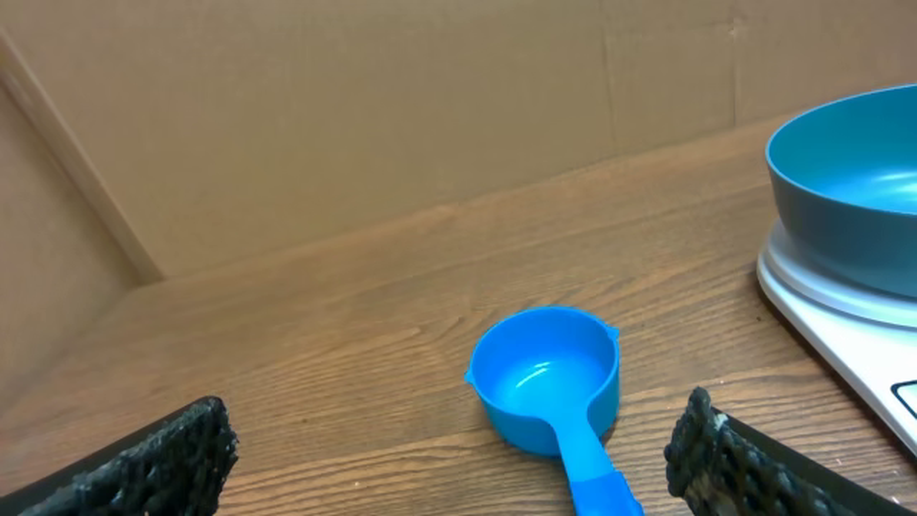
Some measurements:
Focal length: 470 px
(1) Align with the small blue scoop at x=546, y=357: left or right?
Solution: right
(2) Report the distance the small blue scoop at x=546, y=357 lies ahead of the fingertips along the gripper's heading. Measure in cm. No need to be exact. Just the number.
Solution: 18
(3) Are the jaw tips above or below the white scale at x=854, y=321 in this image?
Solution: Below.
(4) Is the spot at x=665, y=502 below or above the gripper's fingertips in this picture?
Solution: Below.
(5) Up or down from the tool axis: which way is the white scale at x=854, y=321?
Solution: down
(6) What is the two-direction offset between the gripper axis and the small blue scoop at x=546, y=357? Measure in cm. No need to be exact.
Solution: right 6 / down 13
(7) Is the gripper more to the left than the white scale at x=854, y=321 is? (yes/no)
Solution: Yes.
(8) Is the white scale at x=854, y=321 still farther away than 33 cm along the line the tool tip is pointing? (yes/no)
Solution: No.
